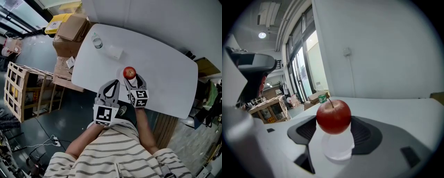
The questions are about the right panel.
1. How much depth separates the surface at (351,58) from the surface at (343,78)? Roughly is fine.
0.12 m farther.
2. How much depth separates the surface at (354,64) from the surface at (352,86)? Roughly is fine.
0.09 m farther.
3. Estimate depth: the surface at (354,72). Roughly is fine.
About 0.52 m from the camera.
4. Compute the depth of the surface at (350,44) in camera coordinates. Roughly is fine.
I'd estimate 0.45 m.
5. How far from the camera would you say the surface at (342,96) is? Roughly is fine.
It's 0.69 m away.
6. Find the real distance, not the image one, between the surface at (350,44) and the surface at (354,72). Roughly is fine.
About 0.32 m, straight-line.
